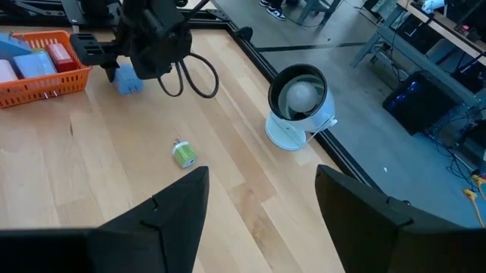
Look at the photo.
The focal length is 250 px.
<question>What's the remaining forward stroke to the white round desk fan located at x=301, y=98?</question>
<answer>It's 356 millimeters.</answer>
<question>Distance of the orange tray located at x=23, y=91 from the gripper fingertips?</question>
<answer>Close to 450 millimeters.</answer>
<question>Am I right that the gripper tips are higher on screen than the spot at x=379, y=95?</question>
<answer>No.</answer>
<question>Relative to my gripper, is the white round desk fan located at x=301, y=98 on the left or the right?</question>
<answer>Easy: right.</answer>
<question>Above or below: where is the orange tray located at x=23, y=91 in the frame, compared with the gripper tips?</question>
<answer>In the frame, the orange tray located at x=23, y=91 is above the gripper tips.</answer>
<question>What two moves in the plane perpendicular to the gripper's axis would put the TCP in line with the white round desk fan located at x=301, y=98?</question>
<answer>Go 98 millimeters to the right and 42 millimeters down.</answer>
